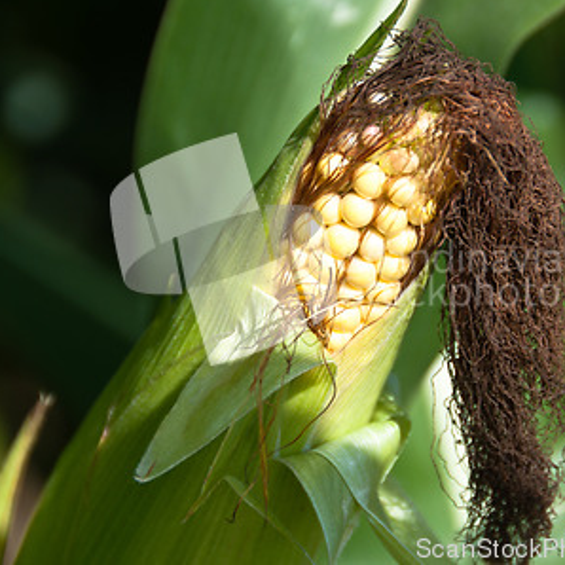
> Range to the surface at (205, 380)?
43.6 centimetres
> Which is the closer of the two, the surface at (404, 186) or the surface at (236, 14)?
the surface at (404, 186)
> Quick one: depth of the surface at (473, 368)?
48.3 centimetres
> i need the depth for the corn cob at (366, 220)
44.4 centimetres
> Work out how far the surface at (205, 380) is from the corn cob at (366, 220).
6.4 centimetres
